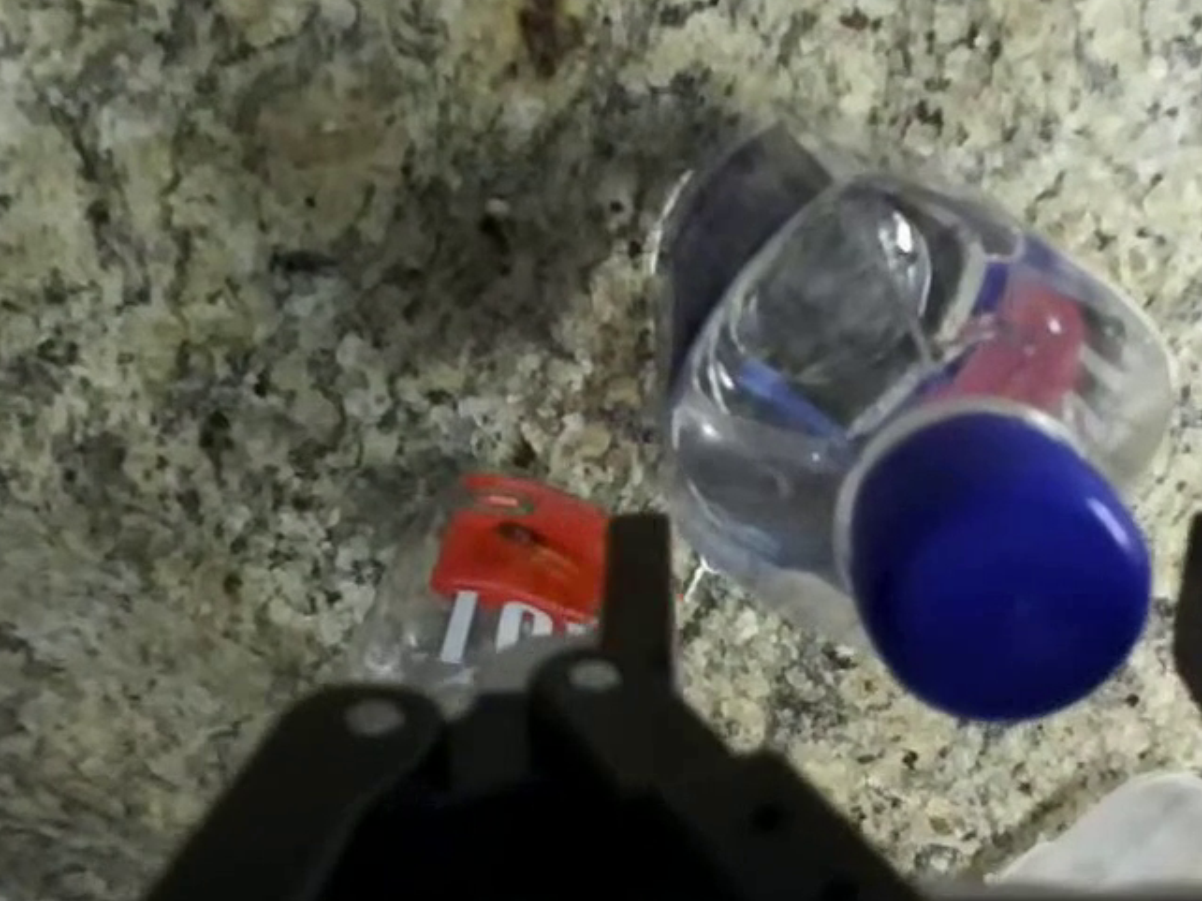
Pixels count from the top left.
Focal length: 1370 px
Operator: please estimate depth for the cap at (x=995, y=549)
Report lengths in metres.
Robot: 0.140 m
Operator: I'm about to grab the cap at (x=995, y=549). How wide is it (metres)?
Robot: 0.029 m
